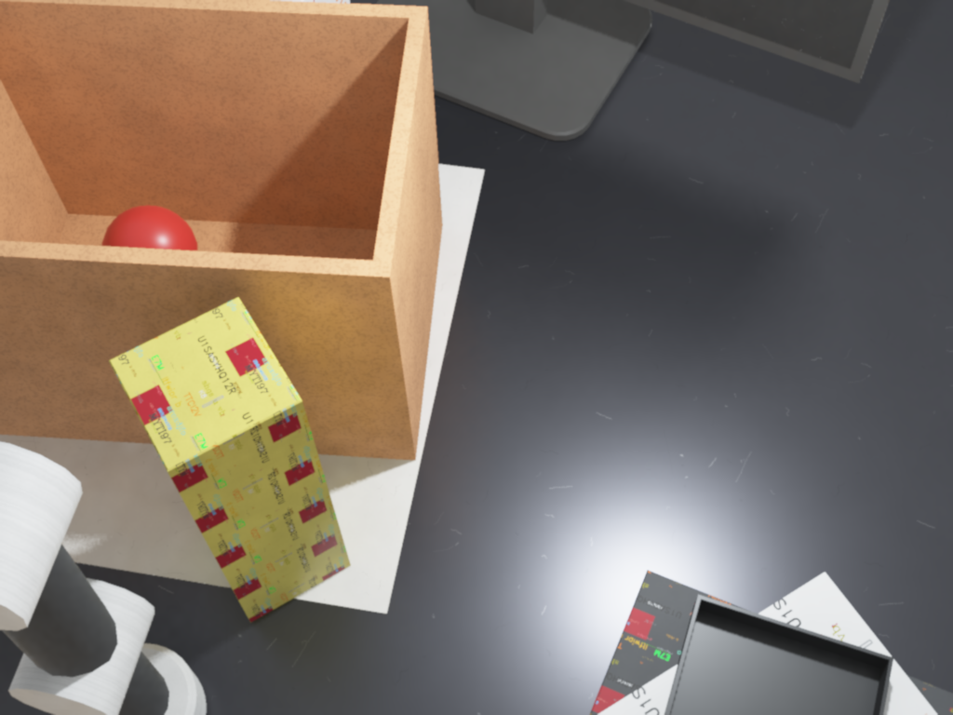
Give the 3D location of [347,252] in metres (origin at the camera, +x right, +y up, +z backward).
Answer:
(-0.097, 0.079, -0.914)

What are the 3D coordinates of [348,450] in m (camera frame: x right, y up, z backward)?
(-0.087, -0.063, -0.822)

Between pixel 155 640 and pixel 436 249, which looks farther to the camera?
pixel 436 249

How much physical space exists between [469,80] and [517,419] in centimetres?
31.0

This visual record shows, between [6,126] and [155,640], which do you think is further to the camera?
[6,126]

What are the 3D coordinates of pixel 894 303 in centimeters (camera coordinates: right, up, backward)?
(30.5, 4.0, -88.6)

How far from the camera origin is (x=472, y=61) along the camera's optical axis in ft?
3.289

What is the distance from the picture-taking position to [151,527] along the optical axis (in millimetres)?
806

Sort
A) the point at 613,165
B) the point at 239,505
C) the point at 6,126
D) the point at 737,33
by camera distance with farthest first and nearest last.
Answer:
1. the point at 613,165
2. the point at 737,33
3. the point at 6,126
4. the point at 239,505

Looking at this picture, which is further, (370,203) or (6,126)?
(370,203)

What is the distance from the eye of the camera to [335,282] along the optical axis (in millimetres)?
647

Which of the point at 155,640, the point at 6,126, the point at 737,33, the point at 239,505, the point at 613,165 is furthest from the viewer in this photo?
the point at 613,165

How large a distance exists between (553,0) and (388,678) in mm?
591

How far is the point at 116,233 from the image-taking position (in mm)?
769

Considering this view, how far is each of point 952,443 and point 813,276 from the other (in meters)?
0.157

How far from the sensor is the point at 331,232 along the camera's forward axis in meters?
0.924

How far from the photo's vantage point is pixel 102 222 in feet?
3.062

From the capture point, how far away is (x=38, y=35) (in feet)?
2.538

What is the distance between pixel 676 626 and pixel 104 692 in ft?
1.075

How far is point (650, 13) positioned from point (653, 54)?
0.128ft

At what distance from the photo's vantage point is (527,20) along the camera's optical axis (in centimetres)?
100.7

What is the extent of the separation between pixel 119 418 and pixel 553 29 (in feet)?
1.594

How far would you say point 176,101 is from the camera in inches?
32.18
